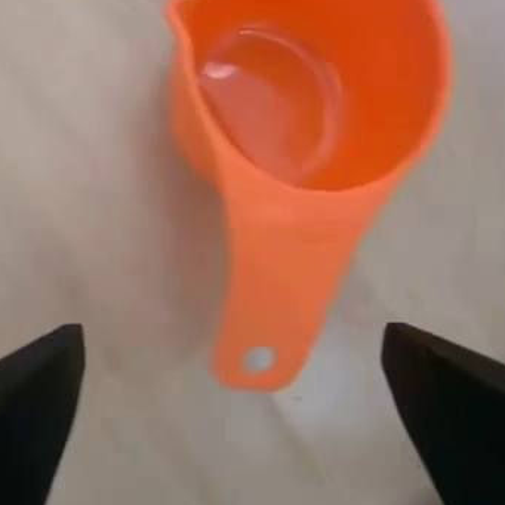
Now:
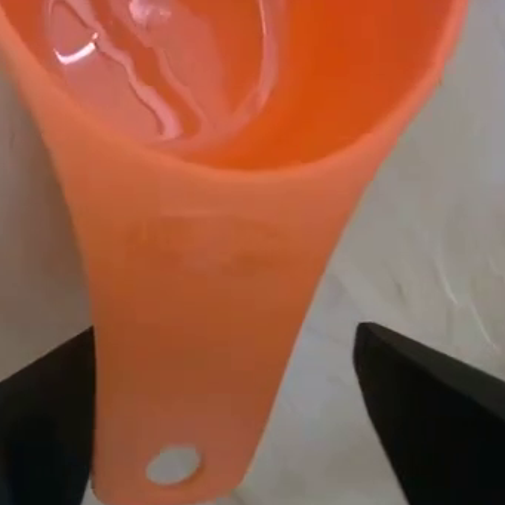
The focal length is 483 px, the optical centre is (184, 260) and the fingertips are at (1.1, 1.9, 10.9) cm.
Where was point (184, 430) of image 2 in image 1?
[267, 337]
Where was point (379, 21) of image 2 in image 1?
[392, 111]
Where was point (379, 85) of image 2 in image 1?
[390, 149]
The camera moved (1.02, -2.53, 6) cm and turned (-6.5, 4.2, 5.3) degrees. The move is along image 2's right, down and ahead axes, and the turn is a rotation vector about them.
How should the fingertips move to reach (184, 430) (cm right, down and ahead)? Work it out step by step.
Match in image 1: (267, 337)
Lens distortion: small
With the camera's turn undone = (267, 337) rotated by (6.5, -4.2, -5.3) degrees = (234, 275)
Parallax in y = 275 - 430 = -155 px
Pixels from centre = 275 - 260 = 15 px
Depth = (focal length * move down - pixels from centre * move ahead) / parallax = (483 * (-2.53) - 15 * 6) / (-155) = (-1221.99 - 90) / (-155) = -1311.99 / (-155) = 8.5 cm
Right of the camera = (x - centre x) * depth / focal length = (184 - 184) * 8.5 / 483 = 0.0 cm
Down from the camera = (y - centre y) * depth / focal length = (430 - 260) * 8.5 / 483 = 3.0 cm
From the fingertips = (right, down, depth) - fingertips = (0.0, 3.0, 8.5) - (1.1, 1.9, 10.9) = (-1.1, 1.1, -2.4) cm
Between the fingers? maybe
